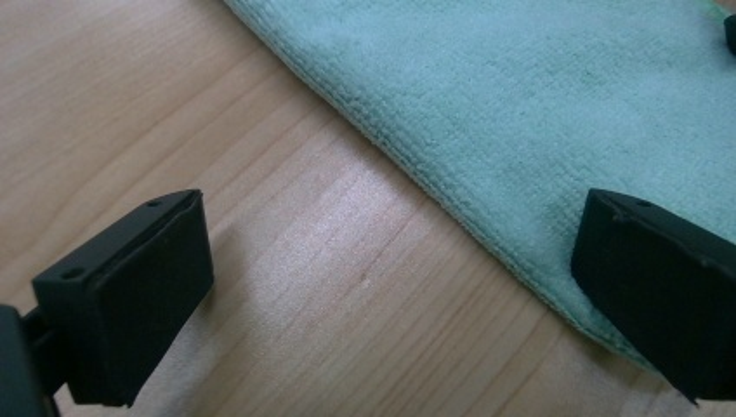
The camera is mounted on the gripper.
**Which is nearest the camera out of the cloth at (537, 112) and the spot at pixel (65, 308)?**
spot at pixel (65, 308)

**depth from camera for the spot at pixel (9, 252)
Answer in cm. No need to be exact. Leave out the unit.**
10

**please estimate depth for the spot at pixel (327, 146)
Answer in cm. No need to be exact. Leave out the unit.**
11

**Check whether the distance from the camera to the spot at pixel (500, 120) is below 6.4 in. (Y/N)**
Y.

